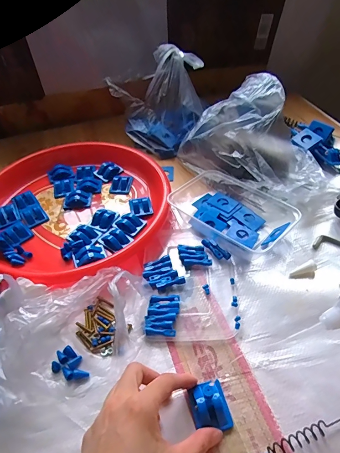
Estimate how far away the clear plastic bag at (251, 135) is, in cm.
52.9
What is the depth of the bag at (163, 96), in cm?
59.9
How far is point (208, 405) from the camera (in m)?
0.304
